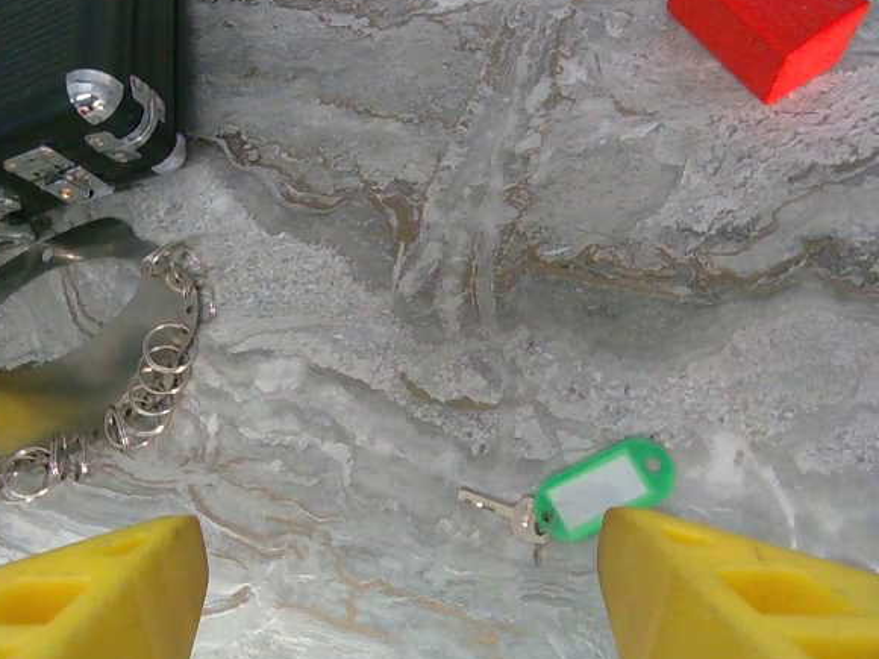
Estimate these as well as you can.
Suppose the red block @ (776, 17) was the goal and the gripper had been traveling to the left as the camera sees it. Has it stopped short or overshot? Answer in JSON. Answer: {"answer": "overshot"}
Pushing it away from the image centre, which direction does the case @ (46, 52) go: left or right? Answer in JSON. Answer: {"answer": "left"}
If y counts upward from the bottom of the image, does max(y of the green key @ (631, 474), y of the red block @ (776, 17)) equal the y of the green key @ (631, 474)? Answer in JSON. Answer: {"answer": "no"}
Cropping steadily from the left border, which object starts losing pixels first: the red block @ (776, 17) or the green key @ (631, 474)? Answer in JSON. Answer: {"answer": "the green key"}
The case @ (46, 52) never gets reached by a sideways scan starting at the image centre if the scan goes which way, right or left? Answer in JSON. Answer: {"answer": "right"}
